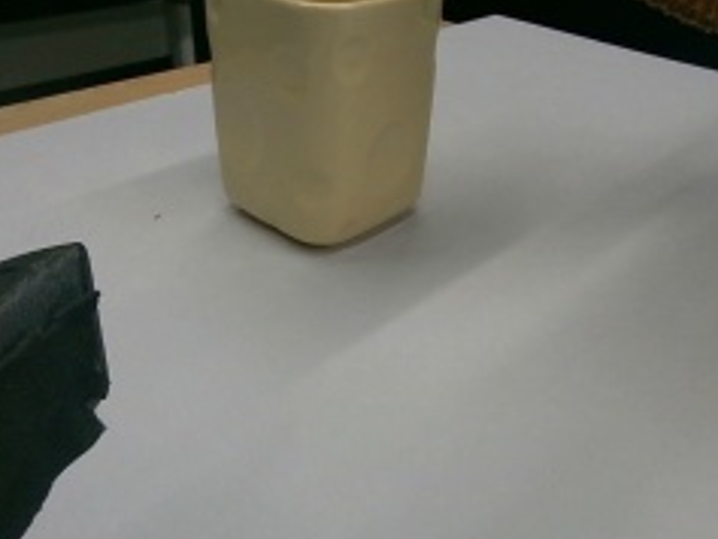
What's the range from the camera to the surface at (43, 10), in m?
Roughly 1.628 m.

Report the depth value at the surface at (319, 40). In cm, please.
Roughly 24.9 cm.

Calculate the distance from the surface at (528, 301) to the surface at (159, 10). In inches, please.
Roughly 69.2 in.

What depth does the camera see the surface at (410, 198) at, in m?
Roughly 0.328 m.

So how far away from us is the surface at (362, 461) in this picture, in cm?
Roughly 20.5 cm.

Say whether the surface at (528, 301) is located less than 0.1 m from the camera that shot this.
No.

